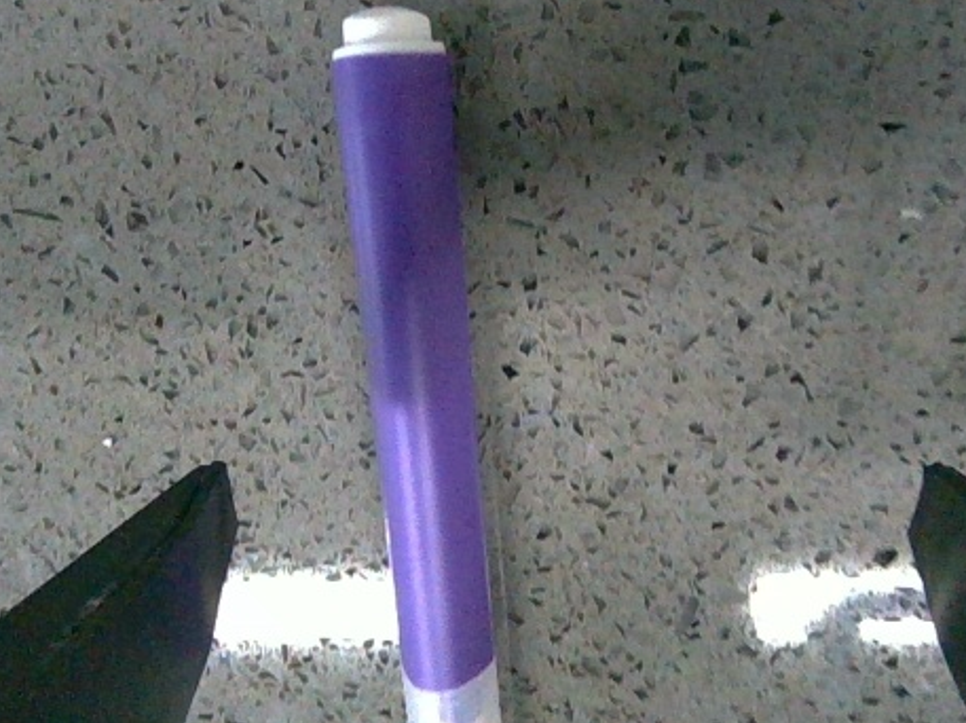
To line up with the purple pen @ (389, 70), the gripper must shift left.
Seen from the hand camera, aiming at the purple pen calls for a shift up.
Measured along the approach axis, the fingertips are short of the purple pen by 30 mm.
